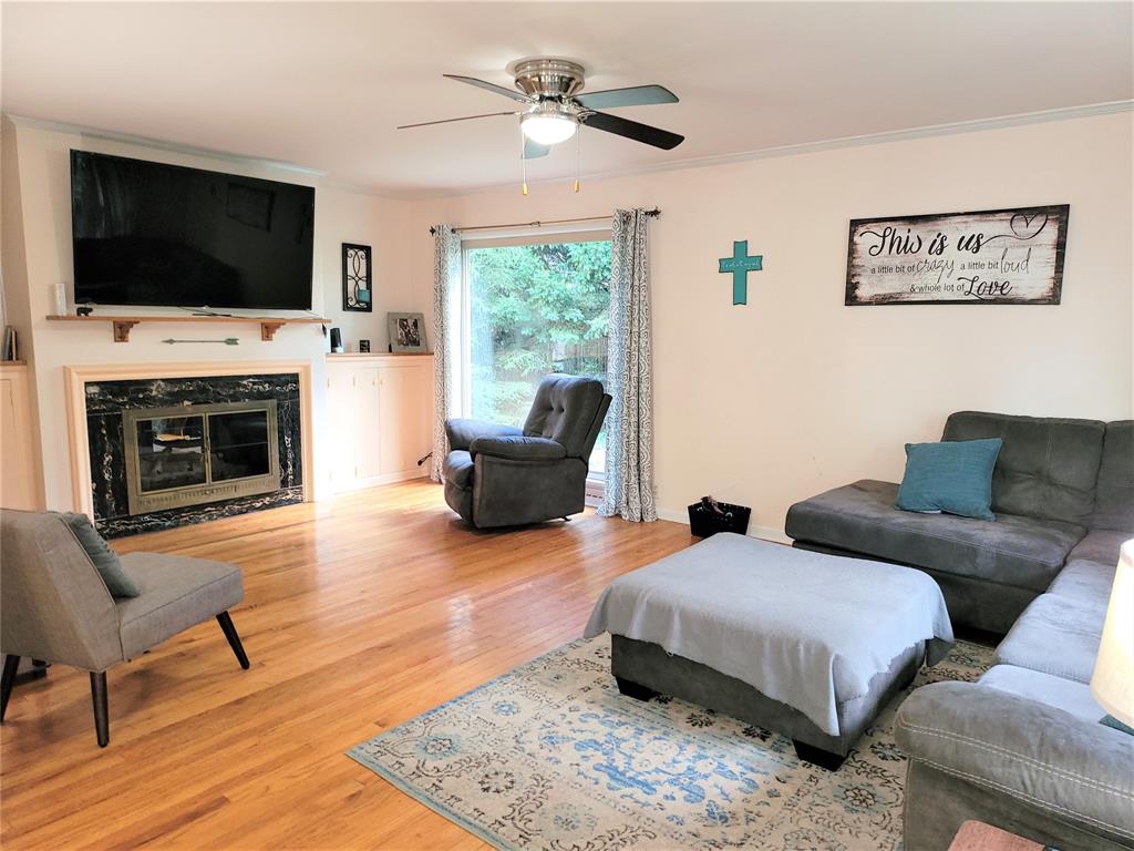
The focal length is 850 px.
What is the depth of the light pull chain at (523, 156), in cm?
360.6
